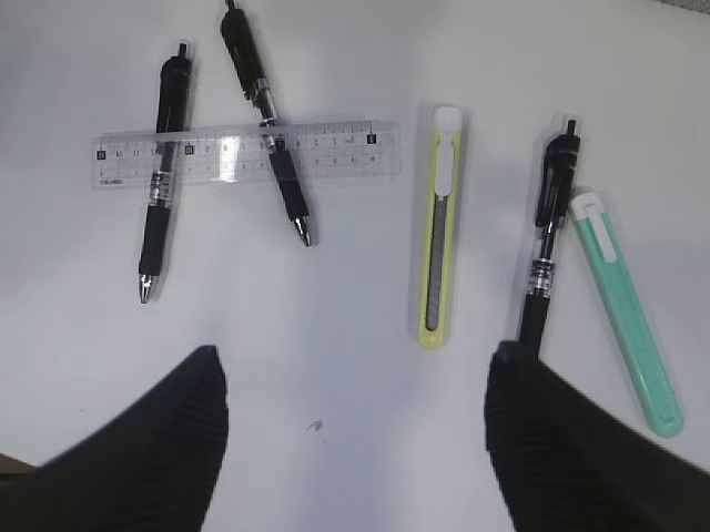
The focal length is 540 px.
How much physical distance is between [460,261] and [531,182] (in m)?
0.06

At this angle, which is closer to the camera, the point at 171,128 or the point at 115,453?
the point at 115,453

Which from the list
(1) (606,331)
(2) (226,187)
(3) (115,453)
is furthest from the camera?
(2) (226,187)

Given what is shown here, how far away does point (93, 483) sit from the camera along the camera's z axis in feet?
0.23

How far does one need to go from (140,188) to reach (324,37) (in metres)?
0.14

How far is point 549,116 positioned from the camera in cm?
29.1

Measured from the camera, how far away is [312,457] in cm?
29.2

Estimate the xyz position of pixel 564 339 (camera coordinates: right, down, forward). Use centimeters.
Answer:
(10.7, 4.9, 28.3)

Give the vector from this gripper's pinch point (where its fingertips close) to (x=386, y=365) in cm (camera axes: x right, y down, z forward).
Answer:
(1.7, 3.9, 17.0)

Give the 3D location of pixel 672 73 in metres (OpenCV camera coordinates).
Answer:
(0.165, -0.090, 0.287)

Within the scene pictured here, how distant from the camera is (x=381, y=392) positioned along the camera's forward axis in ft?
0.95

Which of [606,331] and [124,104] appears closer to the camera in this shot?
[606,331]

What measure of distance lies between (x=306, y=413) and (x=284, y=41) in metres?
0.21

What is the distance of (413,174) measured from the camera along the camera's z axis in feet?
0.97

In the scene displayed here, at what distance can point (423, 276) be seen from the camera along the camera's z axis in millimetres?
290

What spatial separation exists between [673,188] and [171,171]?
26.6 cm

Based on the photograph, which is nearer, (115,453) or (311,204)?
(115,453)

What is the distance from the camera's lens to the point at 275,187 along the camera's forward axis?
30.3cm

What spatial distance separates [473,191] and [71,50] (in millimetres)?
246

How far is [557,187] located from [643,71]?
3.10 inches

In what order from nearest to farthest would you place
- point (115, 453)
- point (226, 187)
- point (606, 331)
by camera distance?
point (115, 453), point (606, 331), point (226, 187)

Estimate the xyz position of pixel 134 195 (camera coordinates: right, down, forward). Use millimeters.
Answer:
(-126, -28, 311)

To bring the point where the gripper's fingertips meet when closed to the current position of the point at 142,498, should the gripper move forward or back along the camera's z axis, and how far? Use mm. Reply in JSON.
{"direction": "back", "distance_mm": 45}

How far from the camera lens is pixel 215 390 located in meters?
0.11

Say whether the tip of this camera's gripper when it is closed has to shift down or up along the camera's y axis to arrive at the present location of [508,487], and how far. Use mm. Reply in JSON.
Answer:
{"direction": "down", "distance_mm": 21}

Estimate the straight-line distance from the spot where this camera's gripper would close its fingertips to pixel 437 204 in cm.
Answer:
17.6

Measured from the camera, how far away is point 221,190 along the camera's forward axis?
0.31 m
